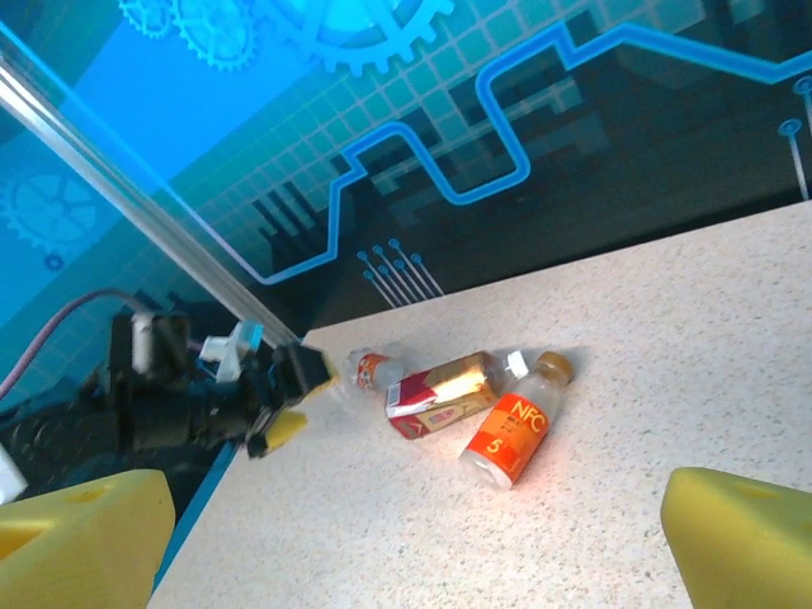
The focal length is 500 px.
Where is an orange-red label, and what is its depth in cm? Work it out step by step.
Pixel: (514, 428)
Edge pixels: (492, 462), (532, 403)
Apparent size = √((532 - 492)² + (462 - 403)²) = 71 px
Real size ≈ 7.4 cm
Distance = focal length × real size / apparent size = 500 × 7.4 / 71 = 52.1 cm
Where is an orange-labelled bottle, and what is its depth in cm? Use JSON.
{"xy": [497, 456], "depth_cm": 48.0}
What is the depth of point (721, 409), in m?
0.438
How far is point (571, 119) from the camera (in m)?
0.577
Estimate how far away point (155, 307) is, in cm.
92.5
